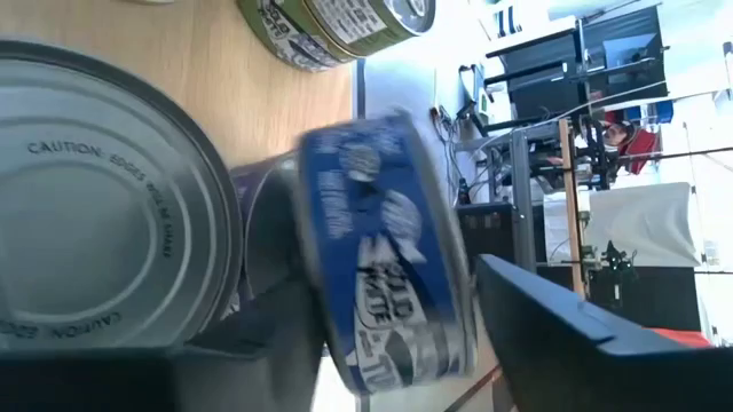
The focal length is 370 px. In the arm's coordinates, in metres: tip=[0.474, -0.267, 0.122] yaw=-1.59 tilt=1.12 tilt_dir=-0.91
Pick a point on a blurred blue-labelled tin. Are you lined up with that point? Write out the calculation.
Blurred blue-labelled tin: pixel (384, 252)
Where the gripper would land if lowered vertically: (293, 275)
Gap right in the image ≈ -0.024 m (as if seen from straight overhead; perspective puts the point's pixel right of the landing spot)
Gap up in the image ≈ 0.003 m
Image right, in the arm's axes = (cos(yaw), sin(yaw)) = (cos(-1.59), sin(-1.59)) = (-0.019, -1.000)
Image up, in the arm's axes = (-sin(yaw), cos(yaw)) = (1.000, -0.019)
Move = gap right · image right + gap up · image up = -0.024 · (-0.019, -1.000) + 0.003 · (1.000, -0.019) = (0.003, 0.024) m
Target = tip + move = (0.474, -0.267) + (0.003, 0.024) = (0.477, -0.243) m
Distance to move = √(0.003² + 0.024²) = 0.024 m
Lined up (within 0.02 m)? 0.024 ≥ 0.02, so no
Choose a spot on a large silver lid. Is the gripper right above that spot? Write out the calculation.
Large silver lid: pixel (104, 230)
Where the gripper would land if lowered vertically: (293, 275)
Gap right in the image ≈ -0.060 m
Gap up in the image ≈ 0.007 m
Image right, in the arm's axes = (cos(yaw), sin(yaw)) = (cos(-1.59), sin(-1.59)) = (-0.019, -1.000)
Image up, in the arm's axes = (-sin(yaw), cos(yaw)) = (1.000, -0.019)
Move = gap right · image right + gap up · image up = -0.060 · (-0.019, -1.000) + 0.007 · (1.000, -0.019) = (0.008, 0.060) m
Target = tip + move = (0.474, -0.267) + (0.008, 0.060) = (0.482, -0.207) m
Distance to move = √(0.008² + 0.060²) = 0.061 m
Lined up (within 0.02 m)? 0.061 ≥ 0.02, so no
